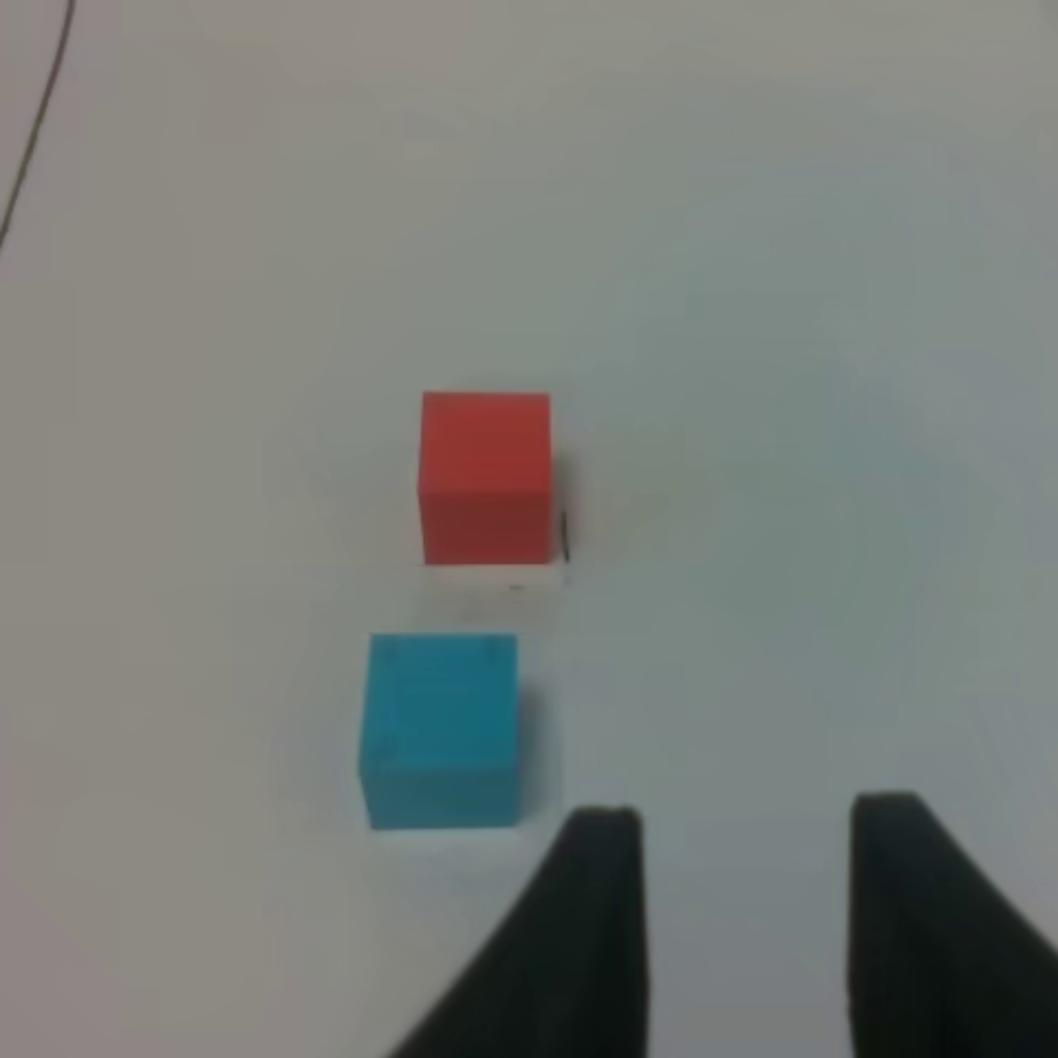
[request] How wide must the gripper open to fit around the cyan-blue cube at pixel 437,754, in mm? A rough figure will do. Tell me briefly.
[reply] I'd estimate 40 millimeters.
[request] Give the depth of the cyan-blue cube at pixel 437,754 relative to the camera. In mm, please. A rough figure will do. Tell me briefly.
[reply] The cyan-blue cube at pixel 437,754 sits about 353 millimeters away.
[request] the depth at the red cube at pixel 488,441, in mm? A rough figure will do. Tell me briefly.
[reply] 416 millimeters, roughly.
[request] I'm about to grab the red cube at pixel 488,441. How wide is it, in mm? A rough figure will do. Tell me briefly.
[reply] Something like 40 millimeters.
